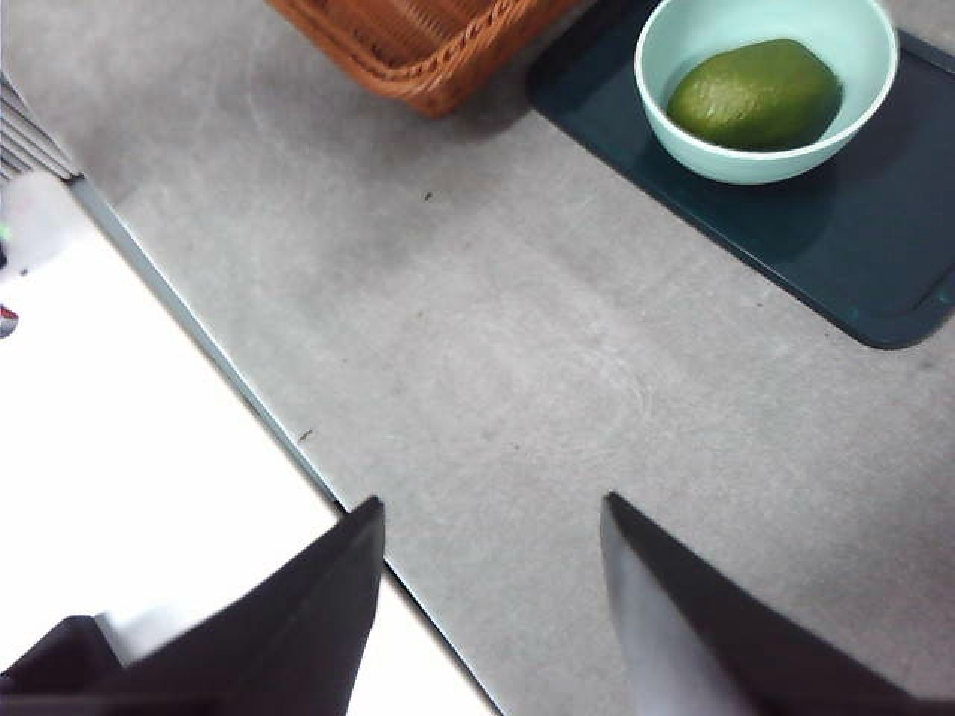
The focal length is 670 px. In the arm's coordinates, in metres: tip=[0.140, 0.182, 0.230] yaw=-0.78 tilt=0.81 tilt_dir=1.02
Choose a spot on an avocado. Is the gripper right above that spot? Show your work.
Avocado: at (754, 93)
Where the gripper would land: (594, 598)
Offset right in the picture ≈ 0.094 m
Offset up in the picture ≈ 0.224 m
Picture right, in the arm's axes = (cos(yaw), sin(yaw)) = (cos(-0.78), sin(-0.78)) = (0.711, -0.703)
Picture up, in the arm's axes = (-sin(yaw), cos(yaw)) = (0.703, 0.711)
Move = offset right * picture right + offset up * picture up = 0.094 * (0.711, -0.703) + 0.224 * (0.703, 0.711) = (0.224, 0.093) m
Goal = tip + move = (0.140, 0.182) + (0.224, 0.093) = (0.364, 0.275) m
Length of the move = sqrt(0.224^2 + 0.093^2) = 0.243 m
Lined up (within 0.02 m)? 0.243 >= 0.02, so no
